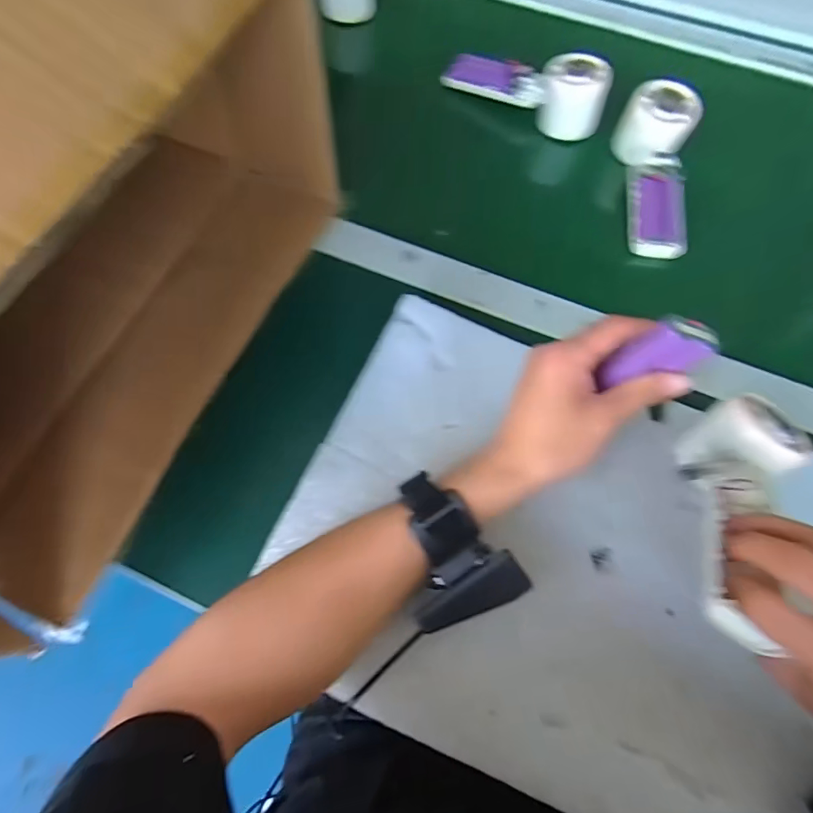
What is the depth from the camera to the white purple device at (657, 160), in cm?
45.2
